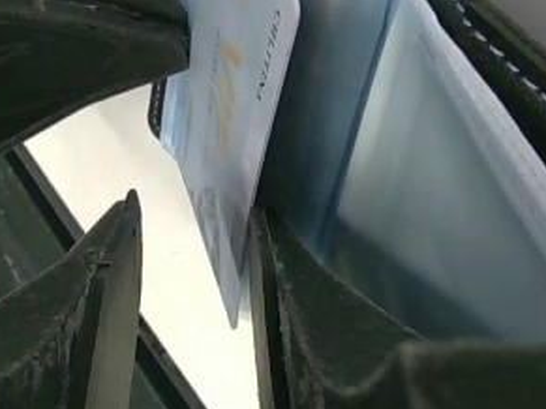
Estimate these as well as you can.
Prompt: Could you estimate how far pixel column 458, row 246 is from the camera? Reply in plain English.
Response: Pixel column 458, row 246 sits about 4.3 inches away.

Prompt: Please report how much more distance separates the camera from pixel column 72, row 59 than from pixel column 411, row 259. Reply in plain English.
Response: About 1.6 inches.

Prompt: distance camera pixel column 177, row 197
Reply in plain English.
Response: I'd say 8.9 inches.

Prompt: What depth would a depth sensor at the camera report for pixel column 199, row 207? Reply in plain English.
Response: Roughly 7.0 inches.

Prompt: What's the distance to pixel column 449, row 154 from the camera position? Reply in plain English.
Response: Close to 4.2 inches.

